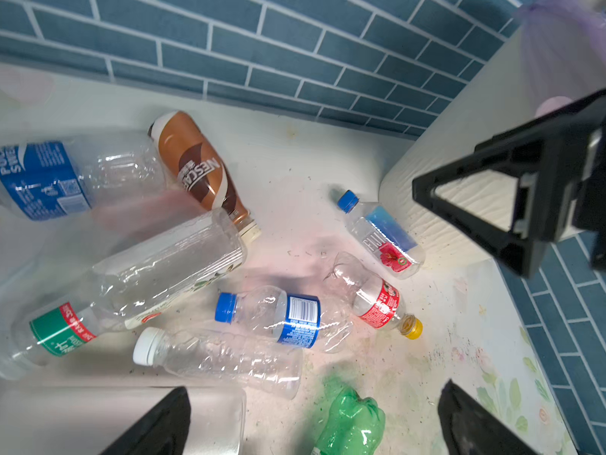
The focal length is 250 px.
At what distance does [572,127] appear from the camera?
0.09 metres

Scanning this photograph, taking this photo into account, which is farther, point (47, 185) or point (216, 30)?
point (216, 30)

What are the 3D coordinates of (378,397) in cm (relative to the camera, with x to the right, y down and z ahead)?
(10.6, 22.0, 33.2)

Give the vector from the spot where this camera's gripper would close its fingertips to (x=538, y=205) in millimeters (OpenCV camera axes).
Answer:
(90, -66, 8)

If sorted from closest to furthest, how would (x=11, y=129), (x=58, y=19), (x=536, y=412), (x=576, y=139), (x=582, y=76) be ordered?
(x=576, y=139), (x=582, y=76), (x=11, y=129), (x=58, y=19), (x=536, y=412)

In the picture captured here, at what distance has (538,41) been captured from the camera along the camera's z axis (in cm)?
26.1

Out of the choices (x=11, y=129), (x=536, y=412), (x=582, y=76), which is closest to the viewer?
(x=582, y=76)

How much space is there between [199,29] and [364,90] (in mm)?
296

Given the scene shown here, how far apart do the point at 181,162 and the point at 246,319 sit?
0.18 m

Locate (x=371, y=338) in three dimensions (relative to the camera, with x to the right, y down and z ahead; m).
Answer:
(0.103, 0.155, 0.364)

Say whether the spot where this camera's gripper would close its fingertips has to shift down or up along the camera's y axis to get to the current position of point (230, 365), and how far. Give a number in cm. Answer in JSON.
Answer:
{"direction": "down", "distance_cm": 8.3}

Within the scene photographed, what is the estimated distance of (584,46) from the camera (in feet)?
0.74

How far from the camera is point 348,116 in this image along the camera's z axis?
56.7cm

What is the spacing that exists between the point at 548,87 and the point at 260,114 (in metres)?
0.38

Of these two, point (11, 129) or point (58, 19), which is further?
point (58, 19)

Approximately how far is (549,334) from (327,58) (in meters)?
0.72

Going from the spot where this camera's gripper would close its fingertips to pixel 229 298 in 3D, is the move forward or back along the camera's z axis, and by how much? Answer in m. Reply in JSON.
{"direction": "forward", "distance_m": 0.188}

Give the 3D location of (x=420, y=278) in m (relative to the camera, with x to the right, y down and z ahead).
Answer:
(0.218, 0.091, 0.454)

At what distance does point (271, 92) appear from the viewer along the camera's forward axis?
0.48 meters

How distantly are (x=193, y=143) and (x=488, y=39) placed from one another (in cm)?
53.9

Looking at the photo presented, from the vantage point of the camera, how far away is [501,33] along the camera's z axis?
46.7cm

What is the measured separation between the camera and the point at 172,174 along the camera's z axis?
12.68 inches

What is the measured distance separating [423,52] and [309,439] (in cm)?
58.8

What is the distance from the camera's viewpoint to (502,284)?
21.64 inches

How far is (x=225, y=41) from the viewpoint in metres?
0.39

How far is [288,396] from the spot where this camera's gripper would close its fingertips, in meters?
0.23

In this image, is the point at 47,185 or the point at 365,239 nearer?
the point at 47,185
